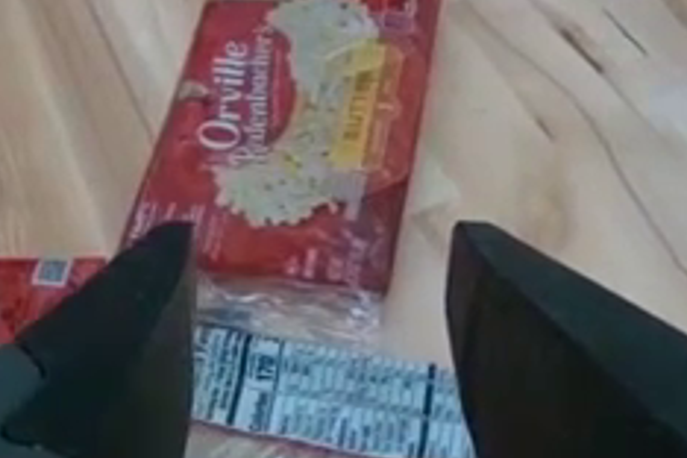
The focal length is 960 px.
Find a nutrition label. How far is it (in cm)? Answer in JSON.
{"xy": [359, 403], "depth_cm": 31.7}
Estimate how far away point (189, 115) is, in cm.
38.3
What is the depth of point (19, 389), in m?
0.068
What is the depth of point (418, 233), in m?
0.359
